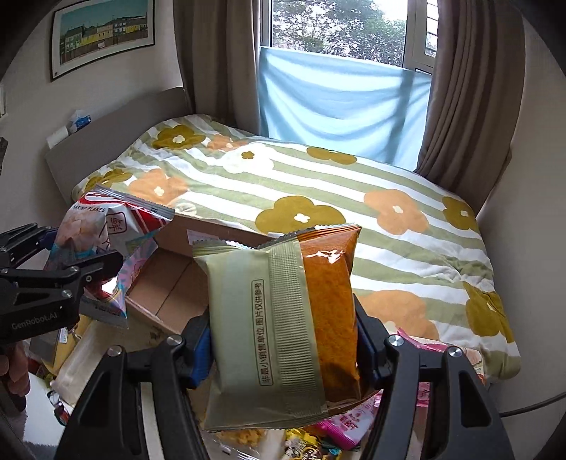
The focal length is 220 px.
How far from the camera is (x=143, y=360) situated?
6.2 centimetres

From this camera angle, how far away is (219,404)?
70 millimetres

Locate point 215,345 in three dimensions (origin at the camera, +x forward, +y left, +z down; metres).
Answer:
(0.080, 0.028, 0.043)

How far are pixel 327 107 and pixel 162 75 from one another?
1.146 metres

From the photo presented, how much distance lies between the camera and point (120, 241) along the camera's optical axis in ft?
0.451

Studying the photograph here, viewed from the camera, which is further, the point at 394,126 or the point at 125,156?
the point at 394,126

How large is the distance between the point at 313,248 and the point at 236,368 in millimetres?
61

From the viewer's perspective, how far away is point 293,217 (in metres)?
0.731

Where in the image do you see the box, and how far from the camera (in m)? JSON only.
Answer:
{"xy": [170, 287], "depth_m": 0.339}

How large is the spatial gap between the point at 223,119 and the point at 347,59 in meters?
0.957

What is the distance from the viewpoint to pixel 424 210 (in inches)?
30.69

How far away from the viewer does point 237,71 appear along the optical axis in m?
1.037

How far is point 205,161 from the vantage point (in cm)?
98.8

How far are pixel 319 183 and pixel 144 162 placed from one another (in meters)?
0.864

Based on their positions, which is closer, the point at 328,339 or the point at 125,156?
the point at 328,339

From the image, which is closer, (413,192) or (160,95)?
(413,192)

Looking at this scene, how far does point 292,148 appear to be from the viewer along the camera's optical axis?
1.067m

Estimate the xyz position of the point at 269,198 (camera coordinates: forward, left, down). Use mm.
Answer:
(798, 57, -159)
